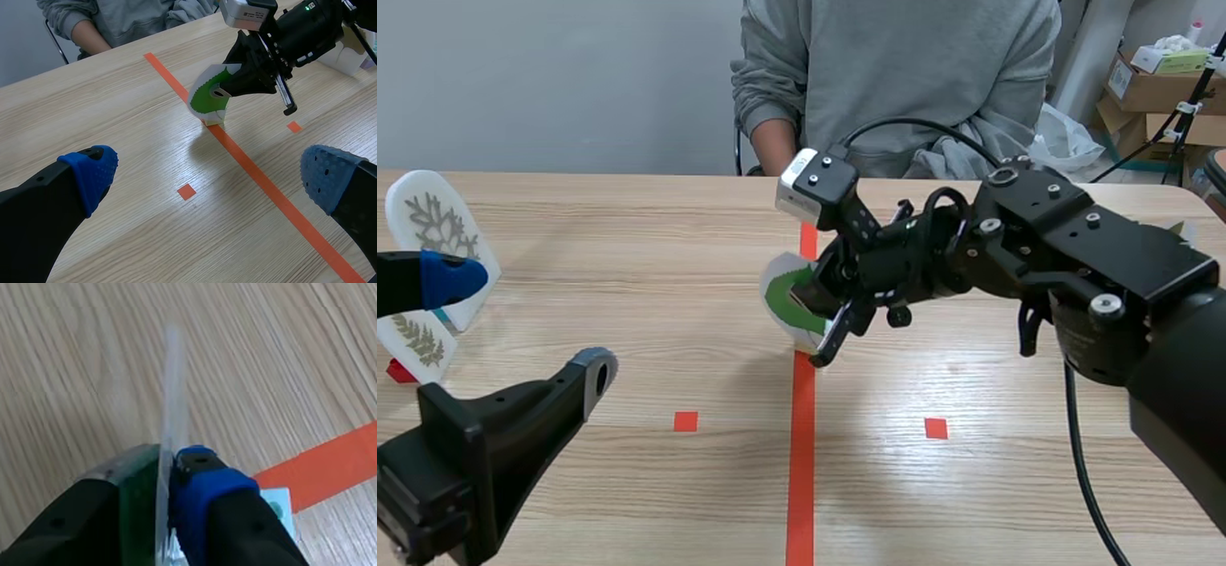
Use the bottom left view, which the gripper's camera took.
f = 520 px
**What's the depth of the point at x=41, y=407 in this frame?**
20.8 cm

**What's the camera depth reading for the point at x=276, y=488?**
20.1 cm

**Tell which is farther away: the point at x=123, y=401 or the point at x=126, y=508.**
The point at x=123, y=401

